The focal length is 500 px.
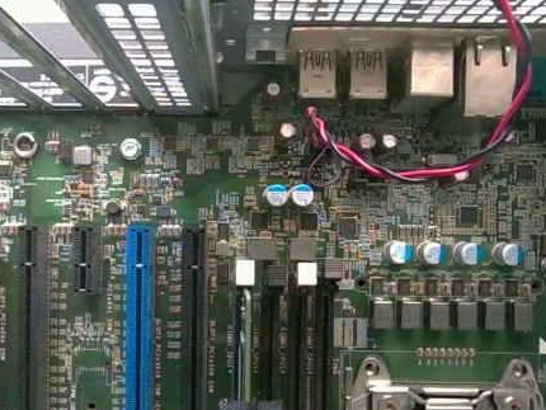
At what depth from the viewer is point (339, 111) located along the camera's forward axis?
195 millimetres

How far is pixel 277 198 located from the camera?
0.608 ft

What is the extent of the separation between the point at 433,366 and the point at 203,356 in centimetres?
8.8

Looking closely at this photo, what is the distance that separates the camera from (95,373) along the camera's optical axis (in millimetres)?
185

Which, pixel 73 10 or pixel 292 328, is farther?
pixel 292 328

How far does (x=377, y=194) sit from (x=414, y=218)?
0.017m

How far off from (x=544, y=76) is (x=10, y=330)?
22.2cm

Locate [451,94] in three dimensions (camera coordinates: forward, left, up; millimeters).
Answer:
(171, -58, 36)

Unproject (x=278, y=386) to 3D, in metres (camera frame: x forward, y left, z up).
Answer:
(0.188, -0.002, -0.069)

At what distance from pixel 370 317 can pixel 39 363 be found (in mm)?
126

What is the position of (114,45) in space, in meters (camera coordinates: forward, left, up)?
(0.118, 0.038, 0.038)

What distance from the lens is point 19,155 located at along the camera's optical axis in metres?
0.186

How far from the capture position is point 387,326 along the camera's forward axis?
18.9 centimetres

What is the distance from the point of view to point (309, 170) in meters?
0.176

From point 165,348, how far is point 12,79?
0.109 metres

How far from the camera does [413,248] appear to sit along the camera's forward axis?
196mm

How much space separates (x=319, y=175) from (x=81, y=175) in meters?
0.092

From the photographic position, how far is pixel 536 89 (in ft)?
0.645

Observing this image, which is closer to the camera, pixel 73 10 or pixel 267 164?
pixel 73 10

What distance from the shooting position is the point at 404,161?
0.198m
